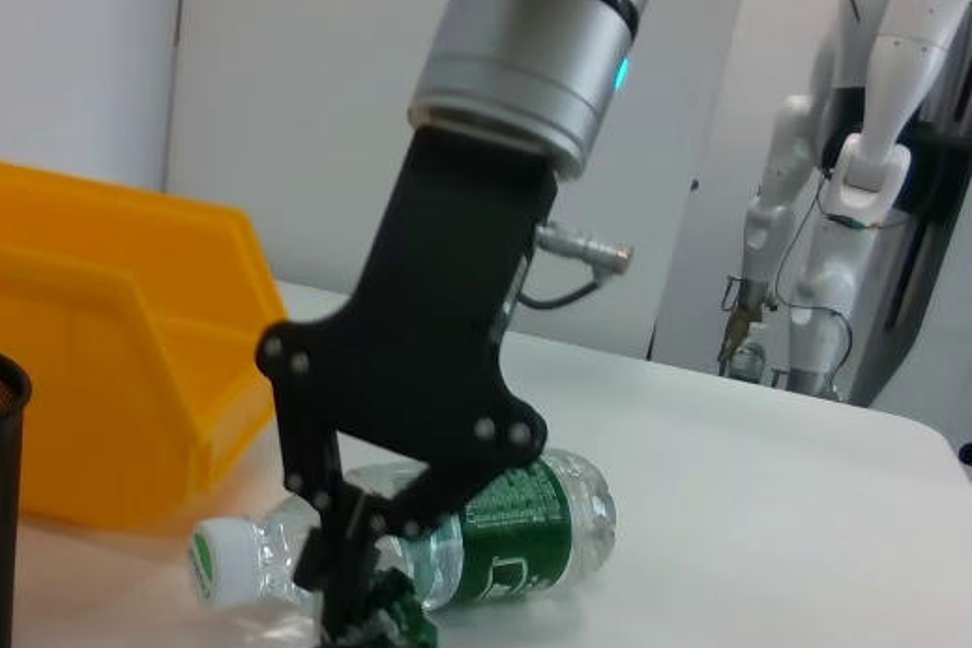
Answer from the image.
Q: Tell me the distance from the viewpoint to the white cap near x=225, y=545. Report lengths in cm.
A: 40.9
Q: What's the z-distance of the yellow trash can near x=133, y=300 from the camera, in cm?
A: 43.7
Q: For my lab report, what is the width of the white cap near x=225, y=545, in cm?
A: 2.5
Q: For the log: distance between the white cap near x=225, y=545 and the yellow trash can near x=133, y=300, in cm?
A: 10.2
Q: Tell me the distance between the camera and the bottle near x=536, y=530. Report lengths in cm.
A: 45.5
